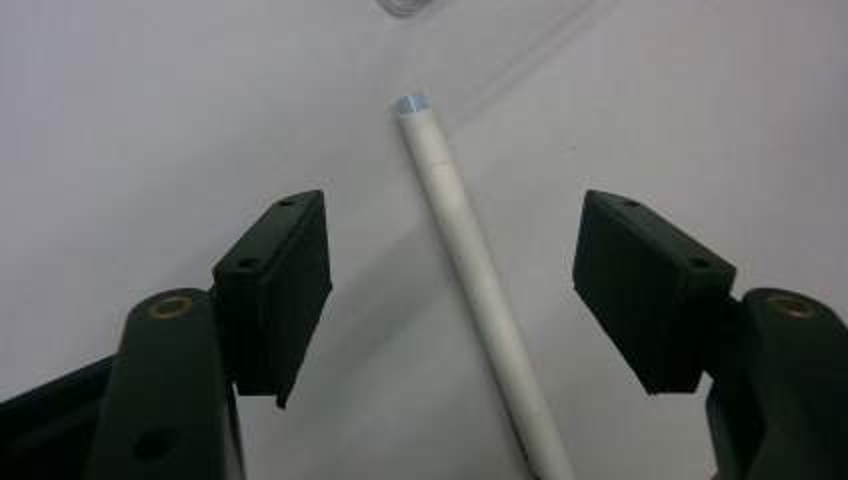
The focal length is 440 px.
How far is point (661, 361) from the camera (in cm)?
7.9
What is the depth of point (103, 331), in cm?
14.7
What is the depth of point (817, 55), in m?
0.186
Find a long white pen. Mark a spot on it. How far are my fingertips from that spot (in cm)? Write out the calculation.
Where the fingertips would meet: pixel (462, 247), depth ≈ 11.2 cm
Long white pen: pixel (425, 139), depth ≈ 15.4 cm
Forward = object depth - fingertip depth = 15.4 - 11.2 = 4.2 cm
Right of the fingertips ≈ -1.0 cm
Down from the fingertips ≈ -3.8 cm
Total distance = sqrt(forward^2 + right^2 + down^2) = sqrt(4.2^2 + (-1.0)^2 + (-3.8)^2) = 5.8 cm
